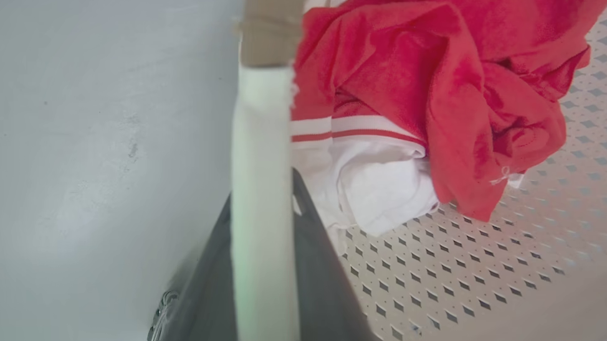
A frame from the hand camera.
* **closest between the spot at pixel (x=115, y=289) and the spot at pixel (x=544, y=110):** The spot at pixel (x=544, y=110)
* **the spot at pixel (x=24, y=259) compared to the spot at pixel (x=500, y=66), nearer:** The spot at pixel (x=500, y=66)
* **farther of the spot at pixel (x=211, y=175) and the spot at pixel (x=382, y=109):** The spot at pixel (x=211, y=175)
